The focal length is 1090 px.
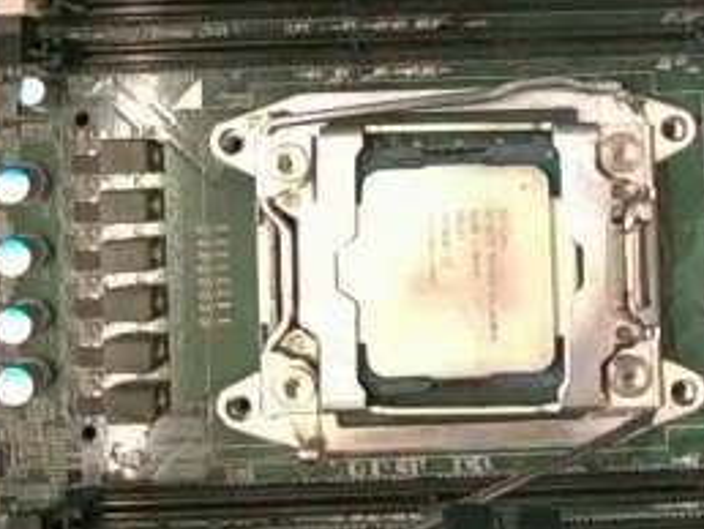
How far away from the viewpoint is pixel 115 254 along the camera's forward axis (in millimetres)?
229

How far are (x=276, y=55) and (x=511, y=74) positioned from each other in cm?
5.0

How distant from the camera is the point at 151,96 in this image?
9.14 inches

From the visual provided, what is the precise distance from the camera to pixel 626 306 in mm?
224

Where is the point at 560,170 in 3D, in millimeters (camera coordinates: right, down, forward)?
(43, -20, 222)

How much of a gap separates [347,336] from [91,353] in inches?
2.16

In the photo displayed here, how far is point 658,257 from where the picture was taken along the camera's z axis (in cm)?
22.6

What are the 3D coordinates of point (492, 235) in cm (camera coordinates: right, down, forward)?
(2.9, -0.6, 22.2)

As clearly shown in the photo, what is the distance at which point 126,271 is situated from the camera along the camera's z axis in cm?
23.0

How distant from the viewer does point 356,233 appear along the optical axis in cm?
22.6

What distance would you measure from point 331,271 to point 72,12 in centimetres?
7.7

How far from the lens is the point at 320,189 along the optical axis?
0.23m

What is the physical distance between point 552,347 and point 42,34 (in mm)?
122

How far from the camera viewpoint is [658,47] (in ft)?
0.73
